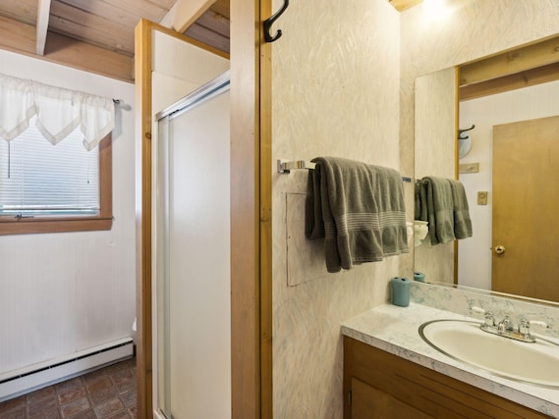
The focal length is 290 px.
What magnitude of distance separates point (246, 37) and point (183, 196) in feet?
2.59

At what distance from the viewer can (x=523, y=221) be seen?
1.18m

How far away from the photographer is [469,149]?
130 centimetres

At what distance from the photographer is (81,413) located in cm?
177

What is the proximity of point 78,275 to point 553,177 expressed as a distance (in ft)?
9.44

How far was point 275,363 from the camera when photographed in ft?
3.08

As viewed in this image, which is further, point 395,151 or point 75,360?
point 75,360

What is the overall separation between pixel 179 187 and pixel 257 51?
2.65 ft

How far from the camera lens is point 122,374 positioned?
2.18 m

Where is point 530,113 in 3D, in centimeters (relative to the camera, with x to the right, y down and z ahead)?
(99, -38, 115)

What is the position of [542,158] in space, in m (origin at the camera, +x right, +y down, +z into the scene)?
(1.01, -0.20, 1.12)

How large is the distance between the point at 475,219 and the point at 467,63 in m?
0.70

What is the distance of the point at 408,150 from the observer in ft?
4.94

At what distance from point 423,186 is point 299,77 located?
0.87 m

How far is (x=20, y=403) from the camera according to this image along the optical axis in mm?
1838

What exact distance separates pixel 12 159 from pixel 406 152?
8.17 ft

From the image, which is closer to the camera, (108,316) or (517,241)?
(517,241)

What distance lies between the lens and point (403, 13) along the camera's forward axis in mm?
1505

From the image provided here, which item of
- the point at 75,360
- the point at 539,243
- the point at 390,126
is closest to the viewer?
the point at 539,243

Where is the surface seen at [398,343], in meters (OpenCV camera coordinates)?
(0.42, 0.48, 1.03)

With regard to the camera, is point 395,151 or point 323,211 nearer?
point 323,211

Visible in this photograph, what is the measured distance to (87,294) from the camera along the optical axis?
2.25 m

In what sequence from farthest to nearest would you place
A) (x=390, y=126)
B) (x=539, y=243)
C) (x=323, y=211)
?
(x=390, y=126) > (x=539, y=243) > (x=323, y=211)
